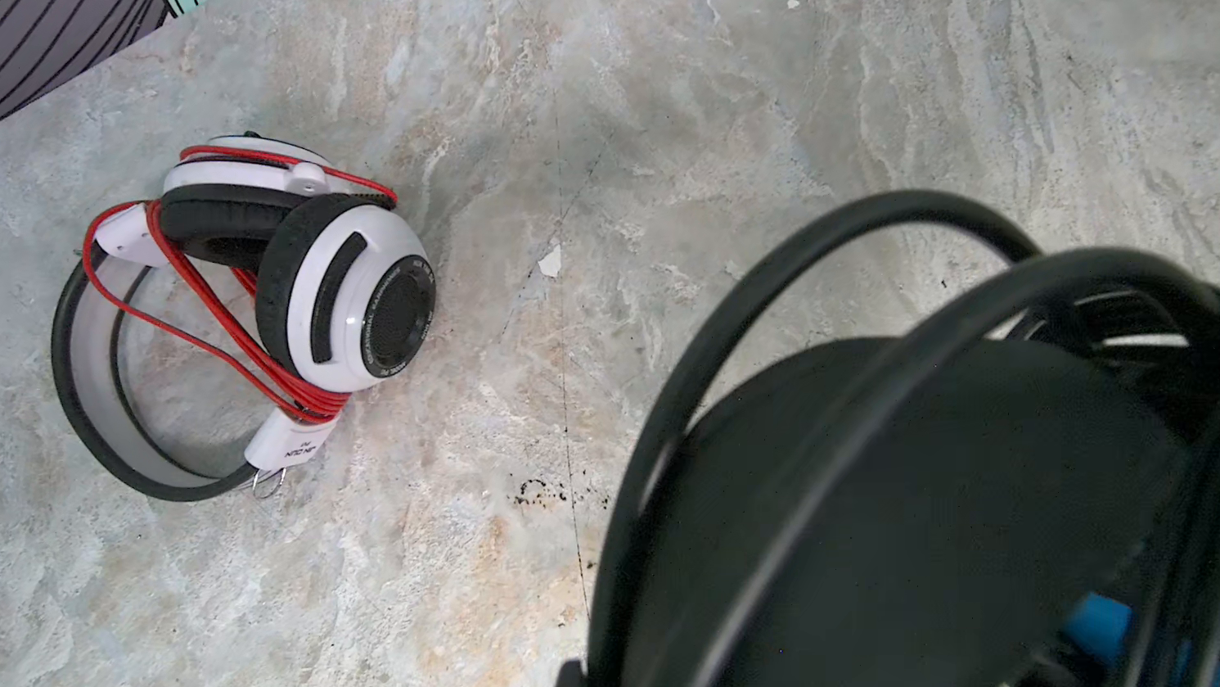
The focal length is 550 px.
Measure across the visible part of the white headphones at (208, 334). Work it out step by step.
Real size ~ 22.2 cm
Opposite edges: (80, 436), (390, 191)
Size in pixels = sqrt((390 - 80)**2 + (436 - 191)**2) = 395 px
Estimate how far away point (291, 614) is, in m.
0.328
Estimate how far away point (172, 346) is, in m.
0.362
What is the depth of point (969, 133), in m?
0.370
